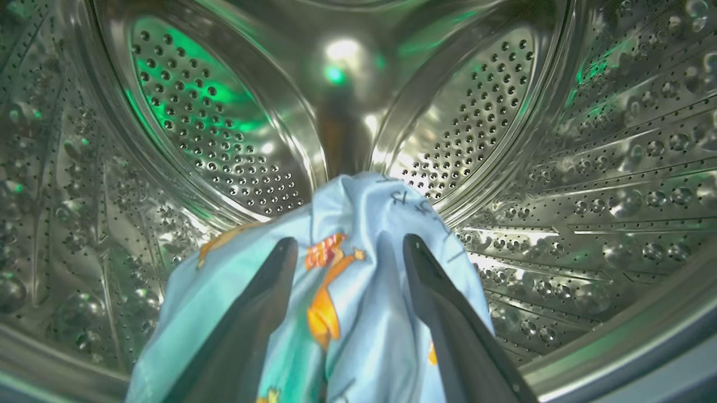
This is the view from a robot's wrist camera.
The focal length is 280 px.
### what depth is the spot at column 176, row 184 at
about 32.1cm

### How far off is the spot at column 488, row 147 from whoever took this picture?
about 34.2cm

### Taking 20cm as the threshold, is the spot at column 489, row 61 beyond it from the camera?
yes

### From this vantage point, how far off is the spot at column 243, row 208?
about 36.8cm

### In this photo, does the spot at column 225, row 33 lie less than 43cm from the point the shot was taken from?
yes

